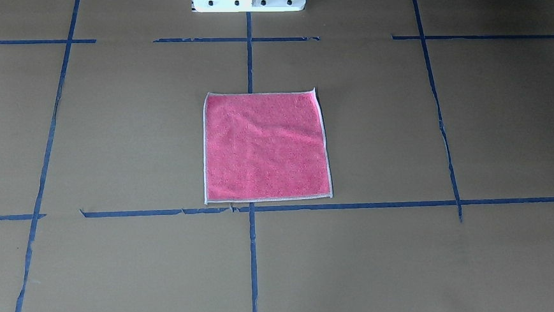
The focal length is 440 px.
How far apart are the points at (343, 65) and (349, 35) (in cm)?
8.7
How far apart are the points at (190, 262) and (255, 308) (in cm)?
14.3
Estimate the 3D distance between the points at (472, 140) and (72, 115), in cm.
82.5
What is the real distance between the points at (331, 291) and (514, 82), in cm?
62.3
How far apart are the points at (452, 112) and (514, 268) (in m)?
0.33
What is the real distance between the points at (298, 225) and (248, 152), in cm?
17.6
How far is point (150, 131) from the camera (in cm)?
89.1
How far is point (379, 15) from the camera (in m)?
1.04
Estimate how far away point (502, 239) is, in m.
0.83
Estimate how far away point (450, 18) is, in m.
1.05
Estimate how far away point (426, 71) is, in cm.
98.0
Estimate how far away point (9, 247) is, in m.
0.78
